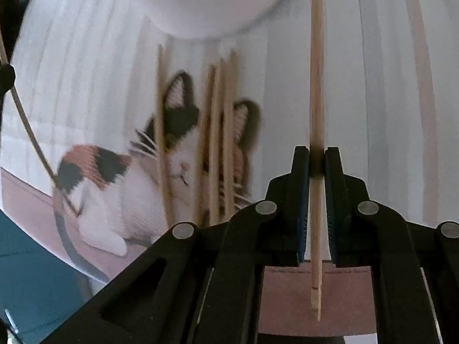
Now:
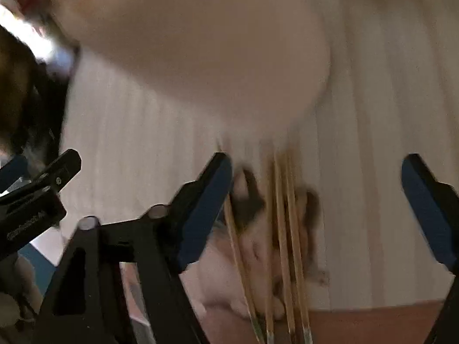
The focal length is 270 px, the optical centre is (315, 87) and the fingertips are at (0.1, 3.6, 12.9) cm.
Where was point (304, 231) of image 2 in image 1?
[240, 152]
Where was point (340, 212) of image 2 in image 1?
[283, 135]
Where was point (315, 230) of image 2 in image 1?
[252, 153]
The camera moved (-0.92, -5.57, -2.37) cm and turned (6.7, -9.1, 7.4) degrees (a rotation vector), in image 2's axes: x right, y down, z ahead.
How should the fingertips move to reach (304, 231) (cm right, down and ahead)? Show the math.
In image 1: (240, 152)
Lens distortion: too large to triangulate
Depth ≈ 23.4 cm
Right of the camera ≈ -1.1 cm
Down from the camera ≈ 13.9 cm
From the fingertips = (right, down, depth) − fingertips = (-1.1, 13.9, 23.4) − (0.1, 3.6, 12.9) = (-1.2, 10.3, 10.5) cm
Between the fingers? no
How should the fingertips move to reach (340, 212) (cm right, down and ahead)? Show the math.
In image 1: (283, 135)
Lens distortion: too large to triangulate
Depth ≈ 23.5 cm
Right of the camera ≈ 2.4 cm
Down from the camera ≈ 11.8 cm
From the fingertips = (right, down, depth) − fingertips = (2.4, 11.8, 23.5) − (0.1, 3.6, 12.9) = (2.3, 8.2, 10.6) cm
Between the fingers? no
